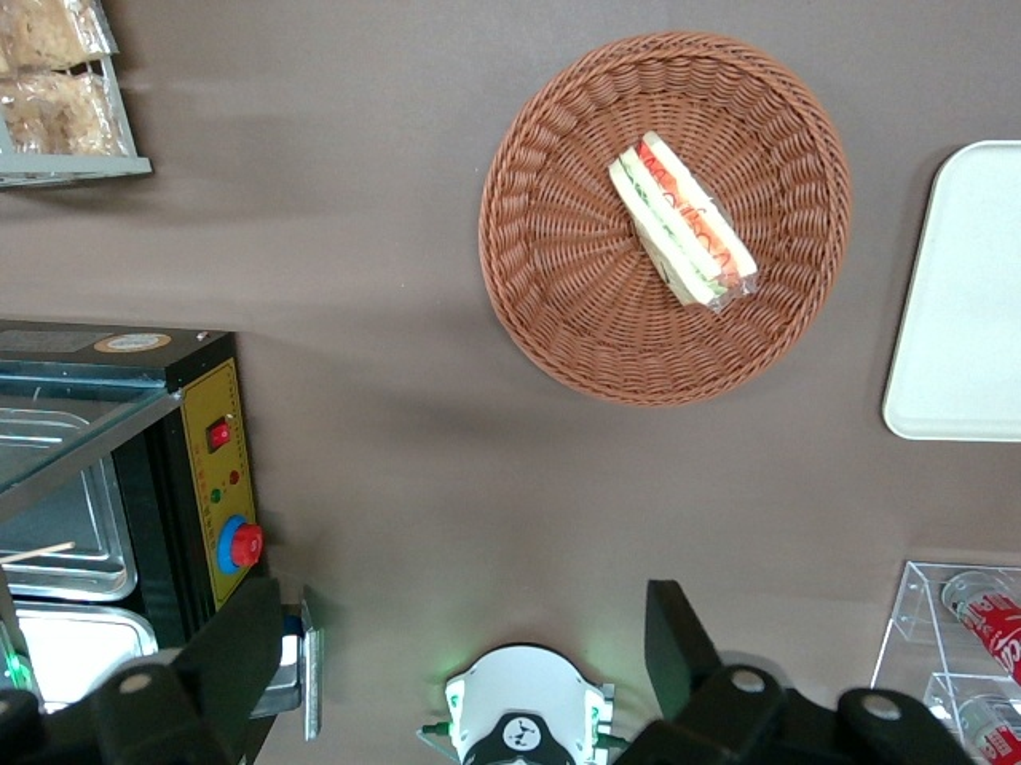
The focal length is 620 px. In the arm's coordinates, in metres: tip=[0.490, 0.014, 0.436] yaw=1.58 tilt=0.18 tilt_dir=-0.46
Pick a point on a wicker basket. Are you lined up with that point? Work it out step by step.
Wicker basket: at (579, 295)
Where the gripper would land: (536, 299)
Gap right in the picture ≈ 0.039 m
Gap up in the picture ≈ 0.002 m
Picture right, in the arm's axes = (cos(yaw), sin(yaw)) = (cos(1.58), sin(1.58)) = (-0.009, 1.000)
Picture up, in the arm's axes = (-sin(yaw), cos(yaw)) = (-1.000, -0.009)
Move = gap right · picture right + gap up · picture up = 0.039 · (-0.009, 1.000) + 0.002 · (-1.000, -0.009) = (-0.002, 0.039) m
Target = tip + move = (0.490, 0.014) + (-0.002, 0.039) = (0.488, 0.053) m
Distance to move = √((-0.002)² + 0.039²) = 0.039 m
Lined up (within 0.02 m)? 0.039 ≥ 0.02, so no
